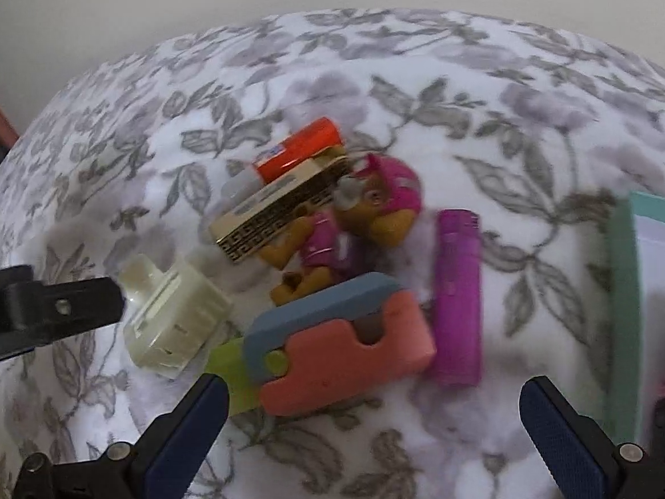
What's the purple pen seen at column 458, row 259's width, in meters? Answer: about 0.020 m
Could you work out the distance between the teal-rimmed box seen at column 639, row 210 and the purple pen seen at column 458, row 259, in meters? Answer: about 0.098 m
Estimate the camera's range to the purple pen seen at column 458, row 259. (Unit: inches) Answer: about 5.8 in
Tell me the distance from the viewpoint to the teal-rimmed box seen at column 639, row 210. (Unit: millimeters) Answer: about 134 mm
